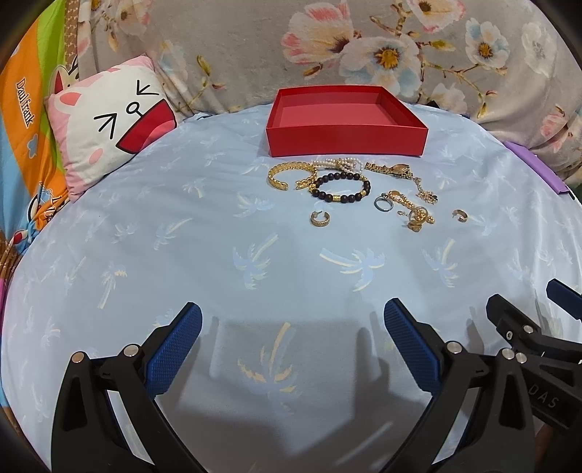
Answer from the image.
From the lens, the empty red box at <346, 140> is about 28.9 centimetres away.
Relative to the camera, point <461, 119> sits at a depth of 37.9 centimetres.
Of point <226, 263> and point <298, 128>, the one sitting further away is point <298, 128>.
